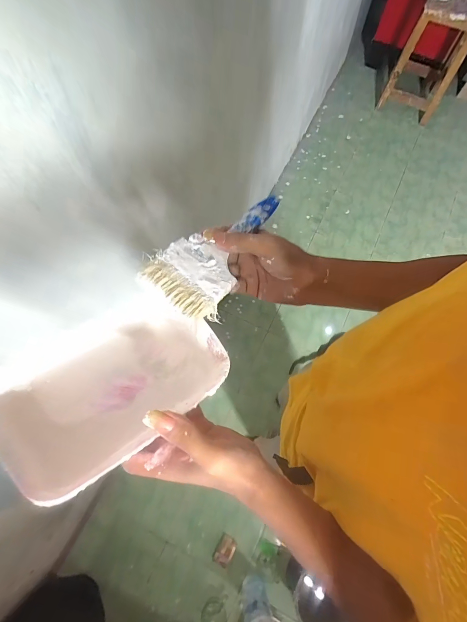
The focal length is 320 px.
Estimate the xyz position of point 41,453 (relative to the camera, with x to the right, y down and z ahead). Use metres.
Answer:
(-0.164, 0.122, 0.270)

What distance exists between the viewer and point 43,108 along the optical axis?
1.217 feet

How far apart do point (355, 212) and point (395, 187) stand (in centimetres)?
32.6

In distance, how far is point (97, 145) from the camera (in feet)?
1.542

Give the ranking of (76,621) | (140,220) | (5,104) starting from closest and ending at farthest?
(5,104), (140,220), (76,621)

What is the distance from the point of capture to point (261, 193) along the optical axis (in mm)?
1949

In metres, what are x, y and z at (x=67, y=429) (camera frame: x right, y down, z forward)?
(-0.152, 0.108, 0.289)

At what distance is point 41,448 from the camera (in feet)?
0.893

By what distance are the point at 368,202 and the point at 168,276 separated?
1752 millimetres

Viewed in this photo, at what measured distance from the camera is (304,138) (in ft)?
6.417

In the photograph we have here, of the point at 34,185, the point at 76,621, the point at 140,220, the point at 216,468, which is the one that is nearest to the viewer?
the point at 216,468

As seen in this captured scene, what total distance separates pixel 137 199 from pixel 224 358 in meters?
0.447

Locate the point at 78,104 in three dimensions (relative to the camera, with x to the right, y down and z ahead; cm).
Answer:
(-20.3, -27.1, 41.4)

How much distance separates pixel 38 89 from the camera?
0.358m

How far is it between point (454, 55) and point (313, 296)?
2.466 m

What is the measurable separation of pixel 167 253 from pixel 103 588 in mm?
1340

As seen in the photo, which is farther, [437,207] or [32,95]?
[437,207]

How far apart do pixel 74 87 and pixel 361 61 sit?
257.8 cm

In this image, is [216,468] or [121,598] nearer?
[216,468]

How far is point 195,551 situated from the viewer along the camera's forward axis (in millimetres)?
1170

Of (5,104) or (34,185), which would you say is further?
(34,185)

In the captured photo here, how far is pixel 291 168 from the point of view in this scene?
1.830m

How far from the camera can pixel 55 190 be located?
0.435 metres
